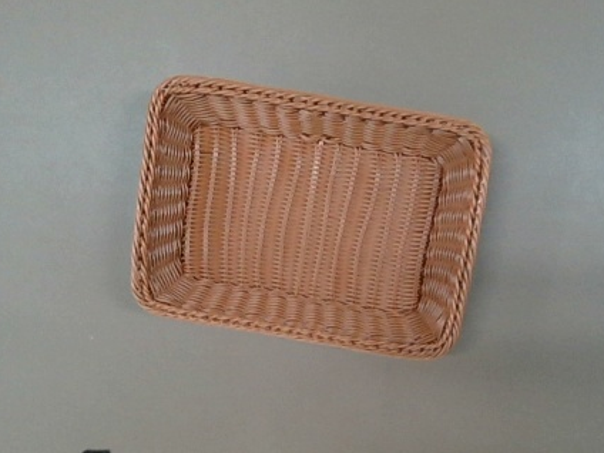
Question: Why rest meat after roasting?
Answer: Resting helps the meat keep more of its juices when it is cut.

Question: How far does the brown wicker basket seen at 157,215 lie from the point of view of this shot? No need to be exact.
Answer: 0.59 metres

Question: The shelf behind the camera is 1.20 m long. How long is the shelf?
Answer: 1.20 m.

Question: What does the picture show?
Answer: It shows an empty brown woven basket on a plain grey surface, seen from above.

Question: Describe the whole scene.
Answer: A rectangular brown woven basket sits slightly tilted on a smooth grey surface, viewed from above. It is empty and has a braided rim. A small dark shape is just visible at the bottom edge of the picture, towards the left.

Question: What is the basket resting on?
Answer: A plain grey surface.

